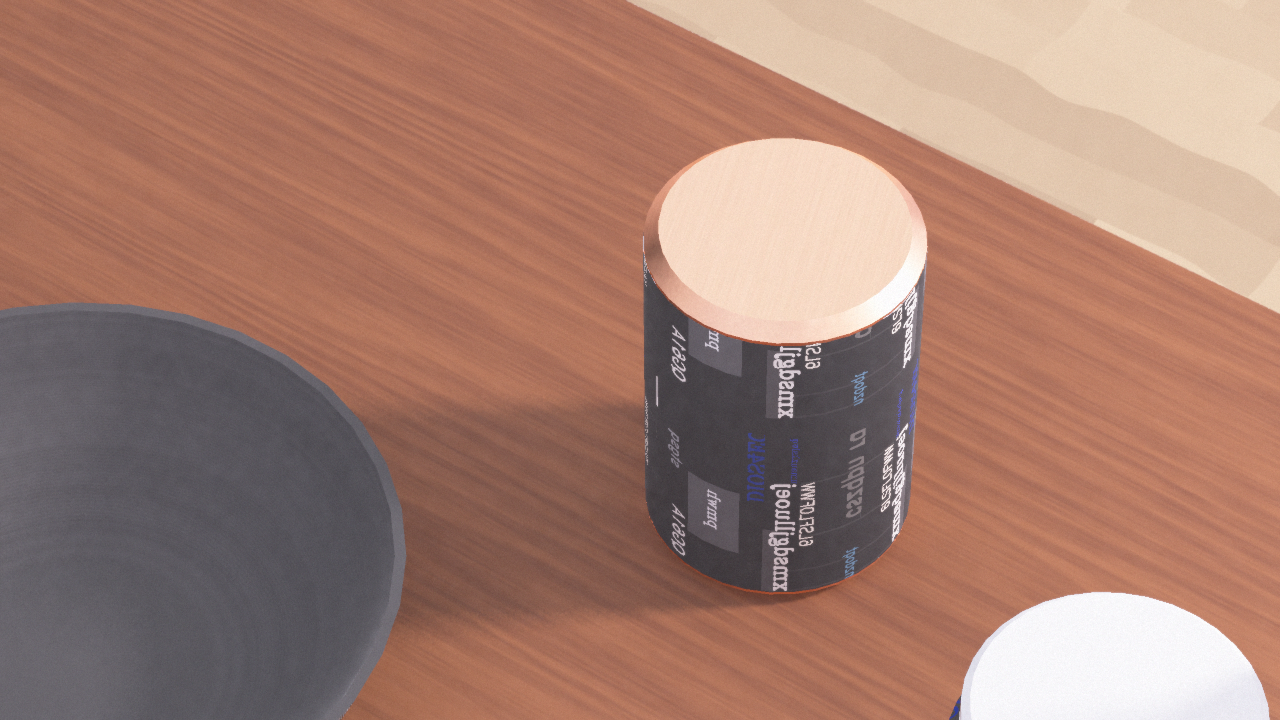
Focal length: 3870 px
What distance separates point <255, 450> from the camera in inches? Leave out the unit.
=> 42
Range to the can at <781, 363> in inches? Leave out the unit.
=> 39
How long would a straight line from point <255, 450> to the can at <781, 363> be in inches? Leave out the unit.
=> 6
